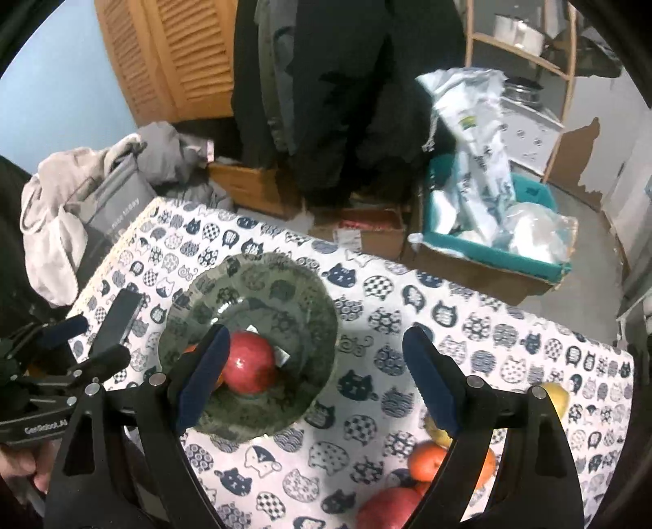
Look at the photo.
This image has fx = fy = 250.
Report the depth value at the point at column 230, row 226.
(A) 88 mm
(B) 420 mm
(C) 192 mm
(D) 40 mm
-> (B) 420 mm
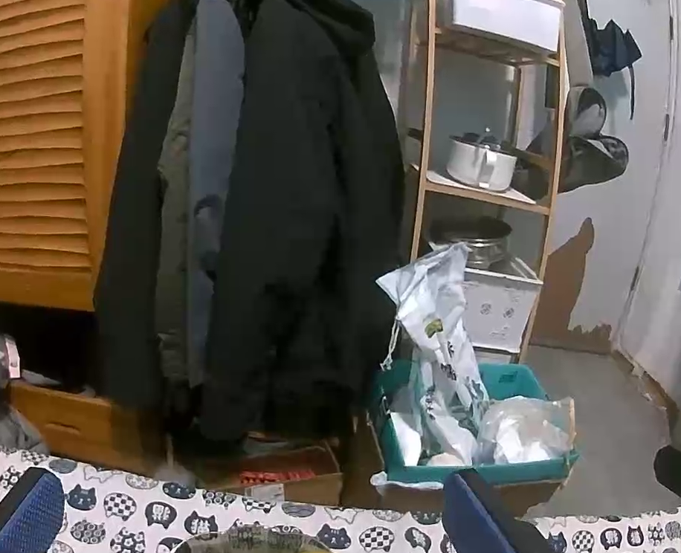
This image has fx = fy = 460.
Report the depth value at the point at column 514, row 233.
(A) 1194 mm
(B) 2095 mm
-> (A) 1194 mm
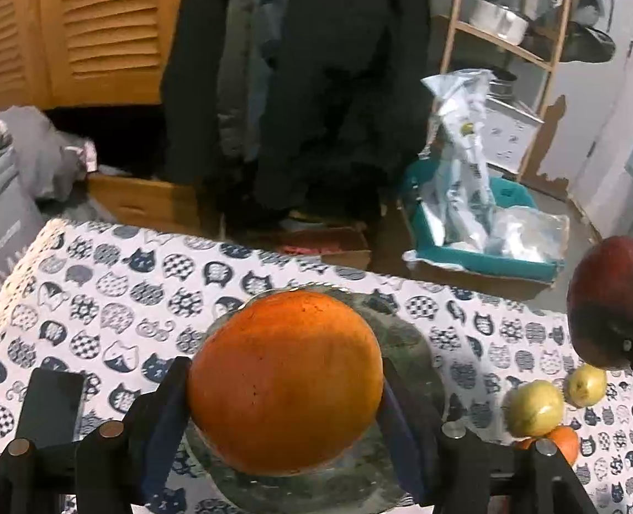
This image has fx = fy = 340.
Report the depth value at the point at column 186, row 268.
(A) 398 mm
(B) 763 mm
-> (A) 398 mm
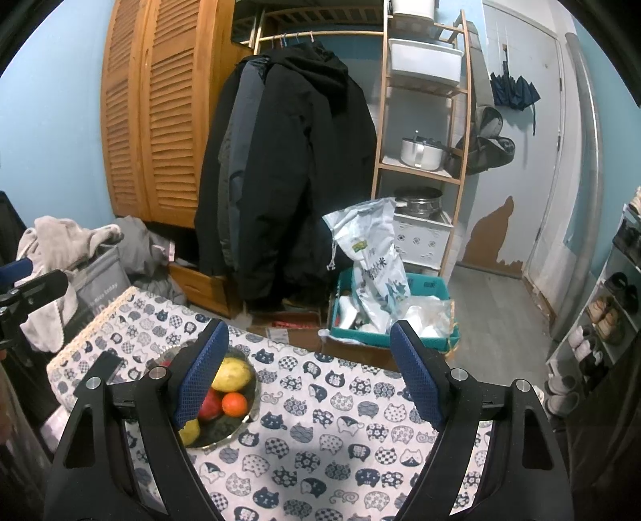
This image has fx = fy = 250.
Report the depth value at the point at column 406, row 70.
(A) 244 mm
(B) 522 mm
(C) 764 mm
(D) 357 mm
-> (B) 522 mm
